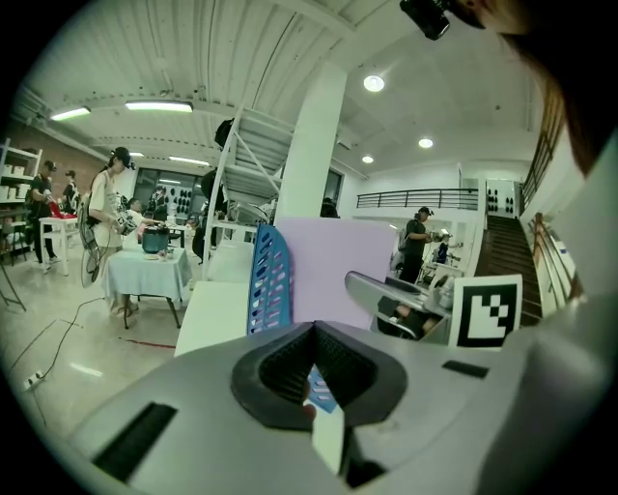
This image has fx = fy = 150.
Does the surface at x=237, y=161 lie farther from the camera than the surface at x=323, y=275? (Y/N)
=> Y
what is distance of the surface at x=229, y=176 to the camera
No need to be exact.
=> It's 112 cm away.
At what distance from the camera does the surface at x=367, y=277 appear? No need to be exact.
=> Its depth is about 17 cm.
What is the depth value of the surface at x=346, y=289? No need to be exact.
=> Approximately 19 cm.
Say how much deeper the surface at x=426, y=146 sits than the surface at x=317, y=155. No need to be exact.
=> Roughly 297 cm farther from the camera.
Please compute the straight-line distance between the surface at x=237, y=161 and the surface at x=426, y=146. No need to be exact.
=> 622 cm
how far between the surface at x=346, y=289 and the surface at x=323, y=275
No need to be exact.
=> Best guess: 4 cm.
